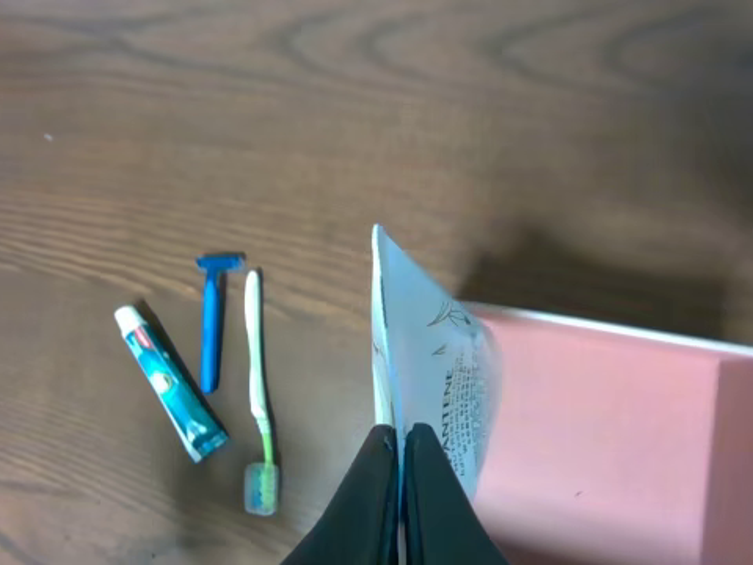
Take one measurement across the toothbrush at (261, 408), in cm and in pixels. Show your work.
Physical size: about 19.0 cm
Edges: (261, 273), (261, 515)
Size in pixels = 515 - 273 = 242 px
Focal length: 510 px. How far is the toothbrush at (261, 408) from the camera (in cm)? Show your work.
Distance = focal length * physical size / size in pixels = 510 * 19.0 / 242 = 40.0 cm
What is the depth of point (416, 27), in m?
0.44
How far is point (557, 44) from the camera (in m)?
0.41
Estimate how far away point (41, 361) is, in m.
0.47
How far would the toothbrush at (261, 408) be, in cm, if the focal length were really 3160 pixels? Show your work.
Distance = focal length * physical size / size in pixels = 3160 * 19.0 / 242 = 248.1 cm
